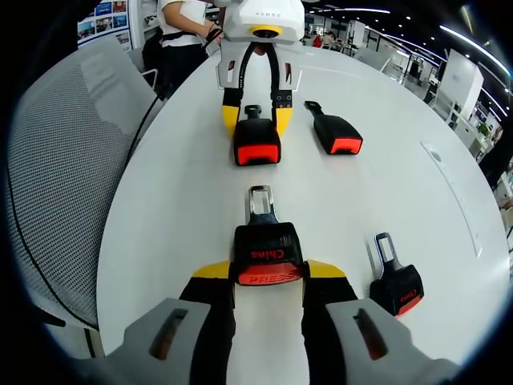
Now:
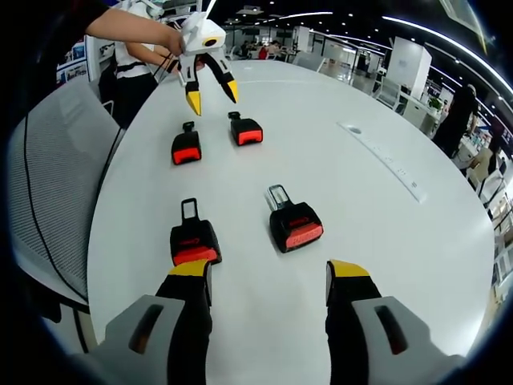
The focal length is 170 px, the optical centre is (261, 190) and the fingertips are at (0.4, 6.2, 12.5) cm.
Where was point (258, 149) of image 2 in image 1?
[353, 163]
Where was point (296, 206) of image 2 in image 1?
[405, 270]
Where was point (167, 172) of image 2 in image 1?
[224, 171]
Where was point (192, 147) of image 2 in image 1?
[267, 144]
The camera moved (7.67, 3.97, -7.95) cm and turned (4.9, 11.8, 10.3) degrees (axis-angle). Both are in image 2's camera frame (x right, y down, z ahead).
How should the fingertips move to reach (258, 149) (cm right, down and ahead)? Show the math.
In image 1: (353, 163)
Lens distortion: too large to triangulate
Depth by eye: about 30.0 cm
Right of the camera = (x - centre x) * depth / focal length = (258 - 261) * 30.0 / 170 = -0.5 cm
Down from the camera = (y - centre y) * depth / focal length = (149 - 190) * 30.0 / 170 = -7.2 cm
From the fingertips = (right, down, depth) - fingertips = (-0.5, -7.2, 30.0) - (0.4, 6.2, 12.5) = (-0.9, -13.4, 17.5) cm
Would closing now pinch that exact spot? no
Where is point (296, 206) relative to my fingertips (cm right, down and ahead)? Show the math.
In image 1: (405, 270)
Lens distortion: too large to triangulate
Depth by eye: about 18.9 cm
Right of the camera = (x - centre x) * depth / focal length = (296 - 261) * 18.9 / 170 = 3.9 cm
Down from the camera = (y - centre y) * depth / focal length = (206 - 190) * 18.9 / 170 = 1.8 cm
From the fingertips = (right, down, depth) - fingertips = (3.9, 1.8, 18.9) - (0.4, 6.2, 12.5) = (3.5, -4.4, 6.4) cm
Would closing now pinch that exact spot? no
